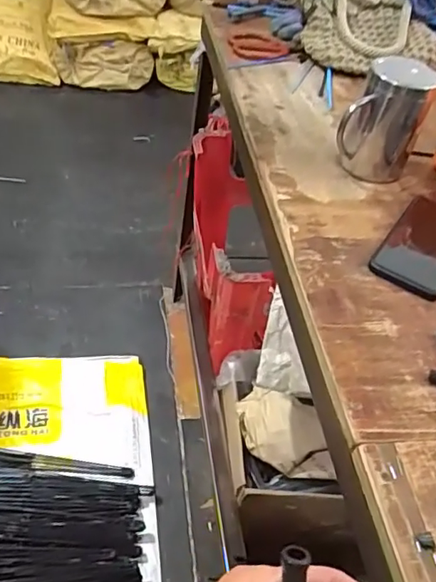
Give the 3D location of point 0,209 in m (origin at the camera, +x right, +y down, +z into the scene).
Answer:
(-0.660, -0.240, 1.615)

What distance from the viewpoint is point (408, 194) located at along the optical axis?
2.130 feet

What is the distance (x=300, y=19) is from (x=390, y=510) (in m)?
0.80

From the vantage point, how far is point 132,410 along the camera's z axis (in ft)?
3.89

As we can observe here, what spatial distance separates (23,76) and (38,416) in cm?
147.3

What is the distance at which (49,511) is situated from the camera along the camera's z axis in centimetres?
100.2

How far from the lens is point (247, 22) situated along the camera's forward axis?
0.95 metres

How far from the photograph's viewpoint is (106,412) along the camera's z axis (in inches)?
46.34

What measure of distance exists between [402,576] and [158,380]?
39.00 inches

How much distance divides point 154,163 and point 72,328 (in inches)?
28.66

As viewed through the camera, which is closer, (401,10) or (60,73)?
(401,10)

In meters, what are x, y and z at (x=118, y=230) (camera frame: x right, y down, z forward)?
(-0.300, -0.175, 1.611)

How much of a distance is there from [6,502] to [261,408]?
1.725 ft

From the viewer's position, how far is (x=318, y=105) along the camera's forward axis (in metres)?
0.78

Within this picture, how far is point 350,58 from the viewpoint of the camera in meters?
0.85

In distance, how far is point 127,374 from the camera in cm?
125.3

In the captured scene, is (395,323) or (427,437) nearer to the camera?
(427,437)

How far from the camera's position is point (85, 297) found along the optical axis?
1420 mm

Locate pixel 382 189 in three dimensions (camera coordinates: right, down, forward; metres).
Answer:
(0.191, -0.116, 0.645)

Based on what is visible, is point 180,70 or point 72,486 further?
point 180,70

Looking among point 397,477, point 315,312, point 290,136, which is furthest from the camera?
point 290,136

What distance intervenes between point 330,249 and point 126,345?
2.909 feet

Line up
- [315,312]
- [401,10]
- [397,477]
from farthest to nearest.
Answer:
[401,10] > [315,312] > [397,477]
